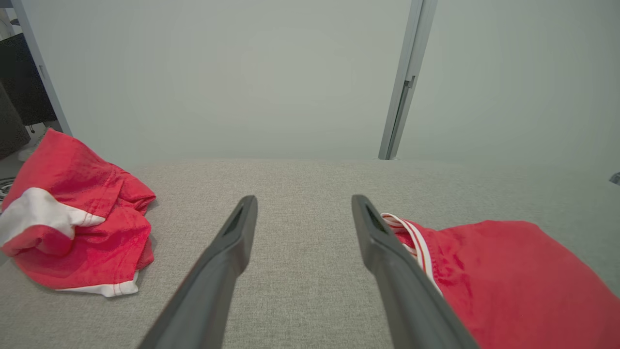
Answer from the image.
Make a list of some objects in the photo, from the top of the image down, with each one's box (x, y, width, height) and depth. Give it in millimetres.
1. red cloth: [0, 129, 155, 167]; 211 mm
2. red cloth: [382, 214, 238, 135]; 196 mm

